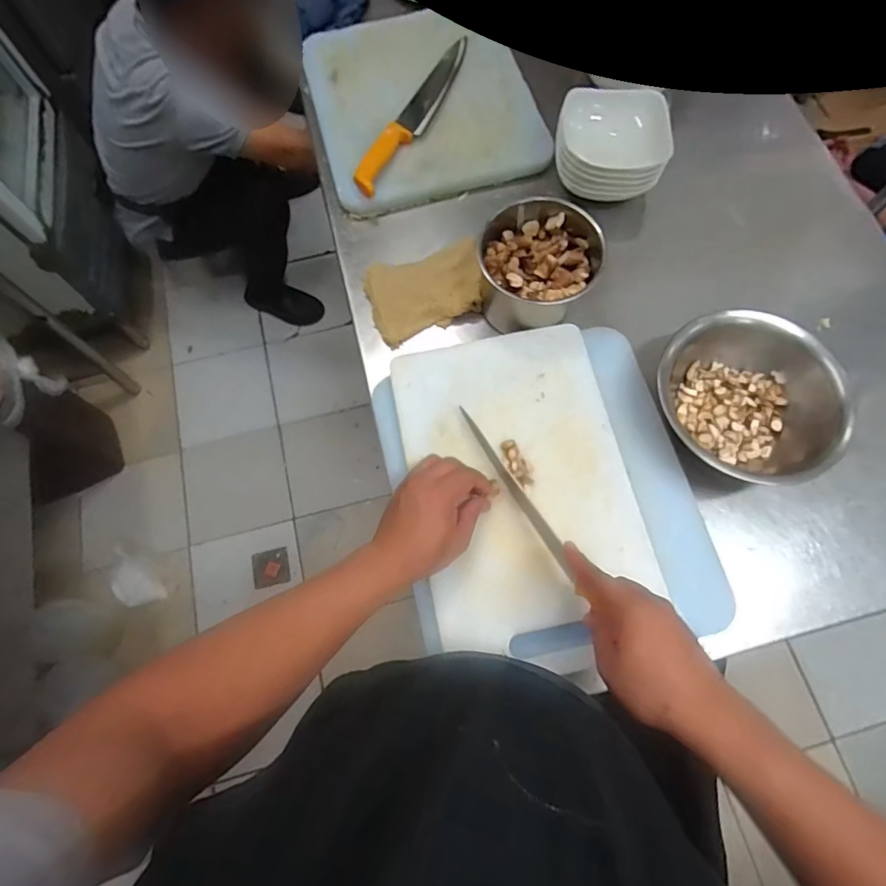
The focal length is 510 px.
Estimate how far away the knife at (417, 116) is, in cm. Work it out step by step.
Opposite edges: (467, 46), (356, 185)
Physical size parallel to the image plane ≈ 27.6 cm
Size in pixels = √((467 − 356)² + (185 − 46)²) = 178 px
Distance from the camera = focal length × physical size ÷ size in pixels = 510 × 27.6 ÷ 178 = 79.1 cm
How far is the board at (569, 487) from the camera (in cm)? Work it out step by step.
Opposite edges: (495, 337), (556, 626)
Physical size parallel to the image plane ≈ 34.6 cm
Size in pixels = √((556 − 495)² + (626 − 337)²) = 295 px
Distance from the camera = focal length × physical size ÷ size in pixels = 510 × 34.6 ÷ 295 = 59.8 cm
